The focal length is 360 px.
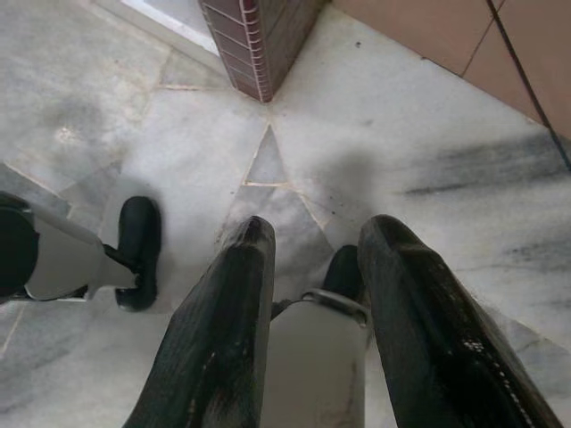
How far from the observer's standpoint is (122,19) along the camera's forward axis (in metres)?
0.649

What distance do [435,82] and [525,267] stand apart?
0.360 metres

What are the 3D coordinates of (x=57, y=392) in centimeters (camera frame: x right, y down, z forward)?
(-40.0, 32.4, 64.9)

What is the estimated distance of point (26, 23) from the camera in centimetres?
65.7

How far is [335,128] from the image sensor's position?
642 millimetres

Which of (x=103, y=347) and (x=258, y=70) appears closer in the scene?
(x=258, y=70)

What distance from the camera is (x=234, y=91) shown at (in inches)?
25.46

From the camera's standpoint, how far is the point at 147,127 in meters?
0.653

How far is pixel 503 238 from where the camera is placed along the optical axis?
0.636 m

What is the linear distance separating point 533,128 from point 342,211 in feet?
1.192

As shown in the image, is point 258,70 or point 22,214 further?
point 258,70

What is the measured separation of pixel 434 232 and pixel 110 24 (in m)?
0.687

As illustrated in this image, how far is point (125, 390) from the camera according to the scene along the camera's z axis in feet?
2.119

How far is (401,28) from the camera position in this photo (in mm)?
642

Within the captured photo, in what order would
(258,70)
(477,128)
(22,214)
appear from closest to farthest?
(22,214) → (258,70) → (477,128)

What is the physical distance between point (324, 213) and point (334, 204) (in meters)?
0.023

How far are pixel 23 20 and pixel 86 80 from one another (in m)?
0.153

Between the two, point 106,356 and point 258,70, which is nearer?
point 258,70

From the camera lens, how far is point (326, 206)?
2.110ft

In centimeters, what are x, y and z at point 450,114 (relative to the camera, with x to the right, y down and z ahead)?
(29.2, -16.8, 63.6)

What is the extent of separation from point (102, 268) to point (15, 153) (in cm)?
32.1

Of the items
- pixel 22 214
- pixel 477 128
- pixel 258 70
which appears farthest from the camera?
pixel 477 128

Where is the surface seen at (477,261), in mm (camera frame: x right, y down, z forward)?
(341, 90, 636)
